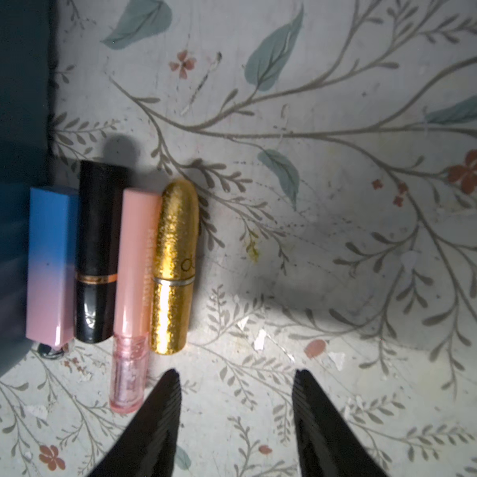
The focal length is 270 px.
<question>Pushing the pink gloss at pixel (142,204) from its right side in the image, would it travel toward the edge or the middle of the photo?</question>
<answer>the edge</answer>
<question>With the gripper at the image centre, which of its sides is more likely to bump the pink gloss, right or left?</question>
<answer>left</answer>
